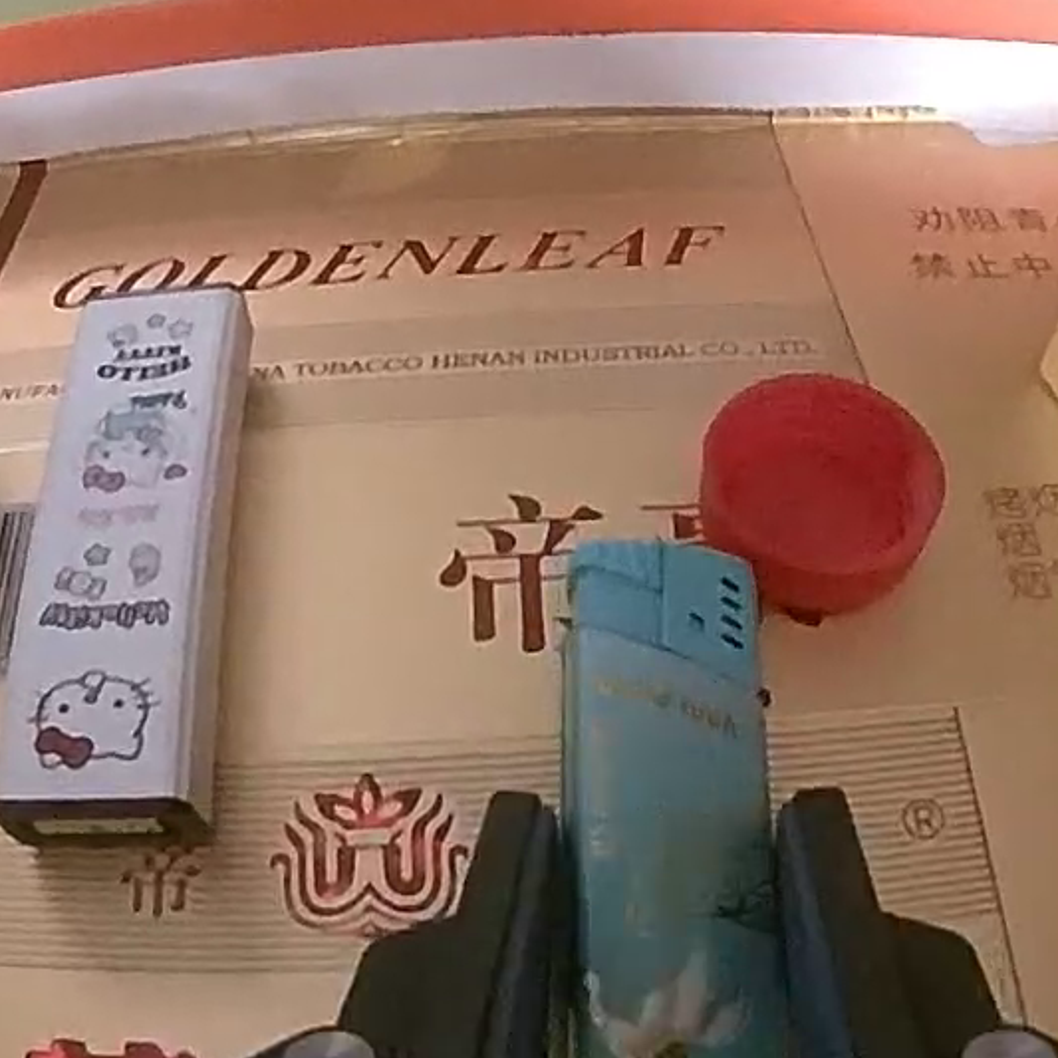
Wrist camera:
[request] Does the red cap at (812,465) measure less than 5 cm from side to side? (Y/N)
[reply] Y
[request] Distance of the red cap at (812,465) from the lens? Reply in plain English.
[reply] From the viewpoint of this photo, the red cap at (812,465) is 150 mm away.
